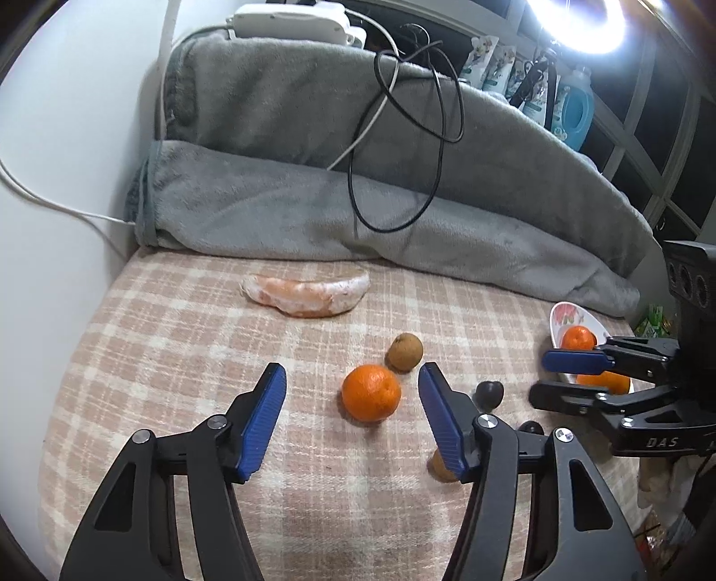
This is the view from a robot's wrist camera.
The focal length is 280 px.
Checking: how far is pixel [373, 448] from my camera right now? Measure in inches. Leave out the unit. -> 6.0
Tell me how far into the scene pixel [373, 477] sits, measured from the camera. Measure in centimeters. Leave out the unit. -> 13.7
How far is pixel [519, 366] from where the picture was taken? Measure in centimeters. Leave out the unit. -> 22.6
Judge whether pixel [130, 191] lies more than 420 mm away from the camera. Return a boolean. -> False
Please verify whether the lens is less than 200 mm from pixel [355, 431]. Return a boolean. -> True
